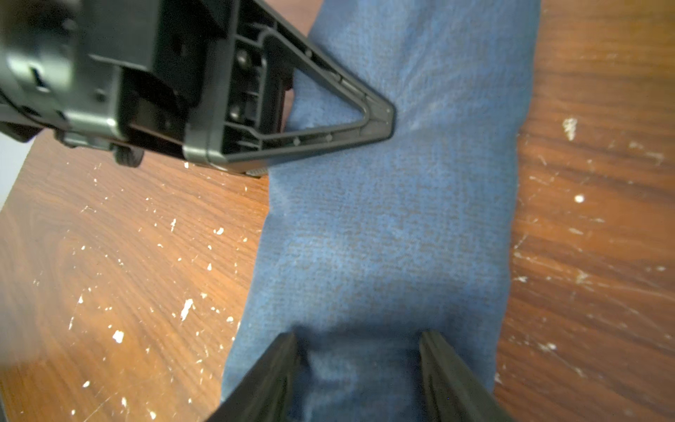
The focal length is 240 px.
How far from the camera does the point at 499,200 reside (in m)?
0.098

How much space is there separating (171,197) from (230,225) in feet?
0.274

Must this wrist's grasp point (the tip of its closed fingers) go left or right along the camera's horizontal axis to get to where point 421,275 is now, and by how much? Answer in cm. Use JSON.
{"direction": "right", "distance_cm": 3.1}

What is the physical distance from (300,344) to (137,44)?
0.116 m

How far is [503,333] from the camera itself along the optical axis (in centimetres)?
9.4

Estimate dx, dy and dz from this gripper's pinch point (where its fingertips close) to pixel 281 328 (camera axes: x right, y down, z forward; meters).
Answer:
(-0.026, -0.004, 0.005)

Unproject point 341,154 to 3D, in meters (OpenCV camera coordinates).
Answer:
(0.001, -0.026, 0.120)

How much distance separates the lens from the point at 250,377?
2.86 inches

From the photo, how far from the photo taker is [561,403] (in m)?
0.082

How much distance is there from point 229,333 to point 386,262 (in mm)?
123

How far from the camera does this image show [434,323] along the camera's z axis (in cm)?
9.1

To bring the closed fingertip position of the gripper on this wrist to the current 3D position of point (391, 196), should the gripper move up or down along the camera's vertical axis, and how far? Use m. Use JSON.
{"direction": "up", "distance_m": 0.057}

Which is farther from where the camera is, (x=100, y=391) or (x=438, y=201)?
(x=100, y=391)

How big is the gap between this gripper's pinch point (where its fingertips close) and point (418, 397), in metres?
0.032

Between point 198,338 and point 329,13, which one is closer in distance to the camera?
point 329,13

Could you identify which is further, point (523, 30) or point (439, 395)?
point (523, 30)

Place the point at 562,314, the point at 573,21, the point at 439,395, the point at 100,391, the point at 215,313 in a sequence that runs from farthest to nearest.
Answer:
1. the point at 100,391
2. the point at 215,313
3. the point at 573,21
4. the point at 562,314
5. the point at 439,395

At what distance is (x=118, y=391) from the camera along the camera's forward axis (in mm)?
186

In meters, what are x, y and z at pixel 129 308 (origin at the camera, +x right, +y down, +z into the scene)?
(-0.182, 0.079, 0.204)

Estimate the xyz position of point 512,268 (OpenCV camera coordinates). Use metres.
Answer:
(0.071, 0.022, 0.097)

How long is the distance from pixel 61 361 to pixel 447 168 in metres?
0.372

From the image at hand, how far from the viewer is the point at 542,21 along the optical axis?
4.46 inches

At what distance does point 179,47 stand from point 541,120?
151mm

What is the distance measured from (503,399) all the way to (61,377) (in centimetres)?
35.8

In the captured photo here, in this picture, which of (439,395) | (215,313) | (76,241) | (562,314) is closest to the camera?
(439,395)

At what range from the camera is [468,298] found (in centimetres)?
9.1

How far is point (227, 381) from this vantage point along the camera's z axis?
10.4 centimetres
